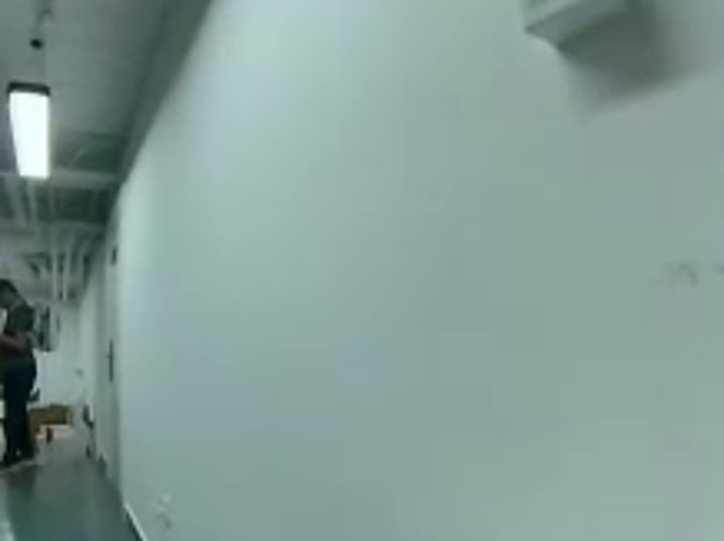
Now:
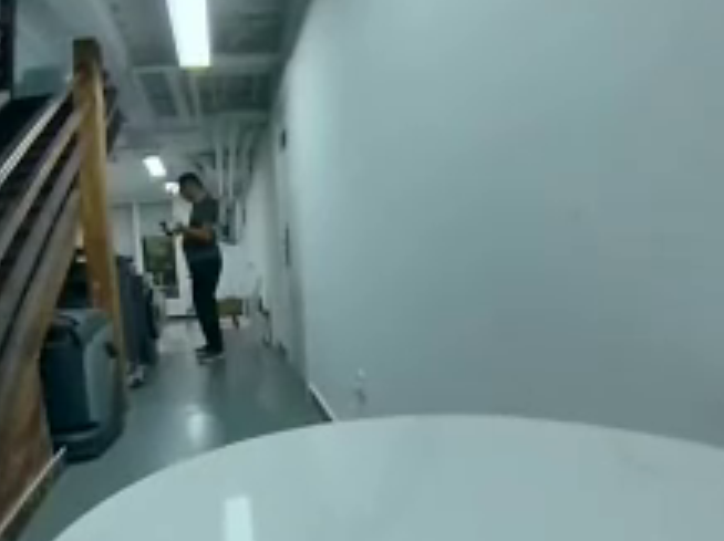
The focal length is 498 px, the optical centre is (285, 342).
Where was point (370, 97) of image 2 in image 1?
[180, 239]
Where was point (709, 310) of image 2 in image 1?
[403, 479]
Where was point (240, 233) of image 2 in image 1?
[58, 342]
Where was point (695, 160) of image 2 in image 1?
[394, 353]
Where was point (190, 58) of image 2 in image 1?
[29, 168]
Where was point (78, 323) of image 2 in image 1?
out of view
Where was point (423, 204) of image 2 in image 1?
[212, 348]
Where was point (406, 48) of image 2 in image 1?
[208, 203]
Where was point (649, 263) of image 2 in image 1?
[362, 434]
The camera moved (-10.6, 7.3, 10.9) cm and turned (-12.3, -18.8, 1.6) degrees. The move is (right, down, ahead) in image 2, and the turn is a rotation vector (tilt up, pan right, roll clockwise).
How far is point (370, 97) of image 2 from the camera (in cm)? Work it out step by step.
Match in image 1: (180, 239)
Lens distortion: too large to triangulate
Depth by eye ~ 153.8 cm
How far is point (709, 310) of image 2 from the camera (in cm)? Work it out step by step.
Match in image 1: (403, 479)
Lens distortion: too large to triangulate
Depth by eye ~ 43.5 cm
